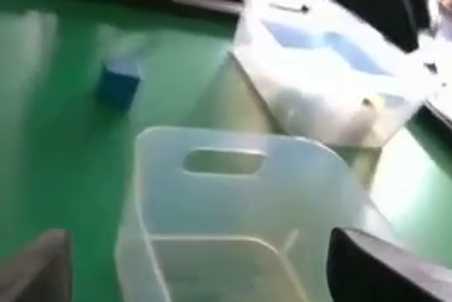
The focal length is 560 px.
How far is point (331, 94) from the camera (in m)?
0.490
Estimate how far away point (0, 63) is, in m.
0.468
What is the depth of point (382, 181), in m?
0.504
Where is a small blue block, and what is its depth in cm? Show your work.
Location: (120, 77)
Opposite edges: (111, 103), (126, 58)
Apparent size = √((126 - 111)² + (103 - 58)²) = 47 px
True size ≈ 4.0 cm
Distance from the camera = focal length × true size / apparent size = 560 × 4.0 / 47 = 47.7 cm
